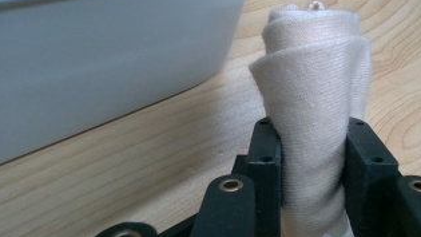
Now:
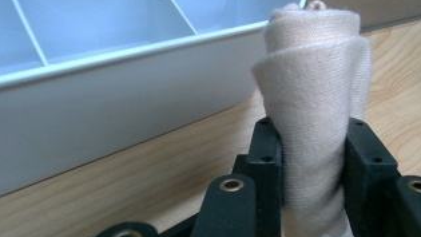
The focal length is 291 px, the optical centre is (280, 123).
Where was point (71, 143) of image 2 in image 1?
out of view
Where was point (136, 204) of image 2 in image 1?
[53, 222]
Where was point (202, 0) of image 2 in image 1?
out of view
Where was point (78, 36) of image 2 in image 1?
out of view
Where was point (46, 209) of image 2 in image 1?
out of view
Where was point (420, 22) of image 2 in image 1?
out of view
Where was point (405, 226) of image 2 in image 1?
on the gripper
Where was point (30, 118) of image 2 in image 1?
out of view
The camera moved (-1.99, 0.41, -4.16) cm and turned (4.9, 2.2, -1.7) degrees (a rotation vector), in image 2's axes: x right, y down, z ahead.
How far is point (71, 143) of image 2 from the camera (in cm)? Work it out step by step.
In image 1: out of view, so can't triangulate
Depth by eye: about 12.2 cm
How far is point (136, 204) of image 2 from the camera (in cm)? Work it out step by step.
In image 1: (53, 222)
Lens distortion: small
With the camera's turn undone = (53, 222) rotated by (-4.9, -2.2, 1.7) degrees = (23, 247)
Disparity in x = 23 - 136 = -113 px
Pixels from centre = 23 - 280 = -257 px
Depth = (focal length * move right - pixels from centre * move ahead) / disparity = (291 * (-1.99) - (-257) * (-4.16)) / (-113) = (-579.09 - 1069.12) / (-113) = -1648.21 / (-113) = 14.6 cm
